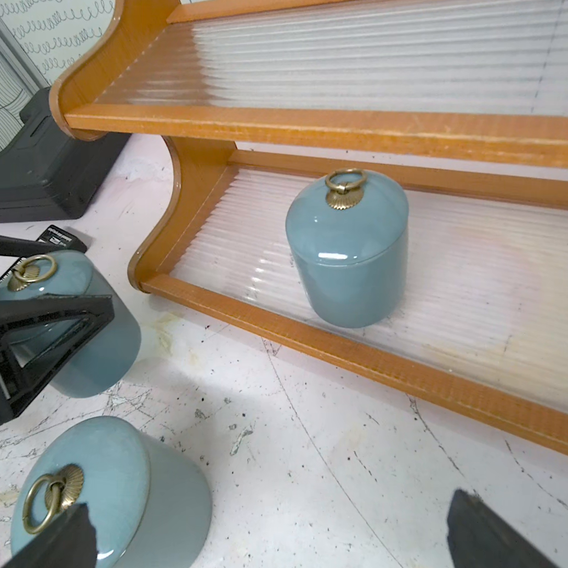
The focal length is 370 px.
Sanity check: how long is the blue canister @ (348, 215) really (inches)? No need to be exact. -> 4 inches.
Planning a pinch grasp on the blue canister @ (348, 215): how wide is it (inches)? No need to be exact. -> 3 inches.
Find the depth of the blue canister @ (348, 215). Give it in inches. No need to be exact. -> 8 inches.
